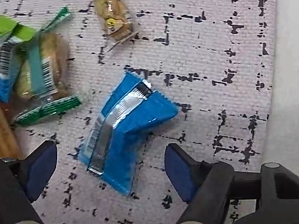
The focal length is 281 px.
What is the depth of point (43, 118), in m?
0.199
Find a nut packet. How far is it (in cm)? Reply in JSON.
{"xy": [111, 8], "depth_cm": 18.1}
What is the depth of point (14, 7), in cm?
25.6
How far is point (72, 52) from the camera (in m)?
0.205
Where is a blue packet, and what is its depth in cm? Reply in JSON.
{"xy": [124, 128], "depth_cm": 15.0}
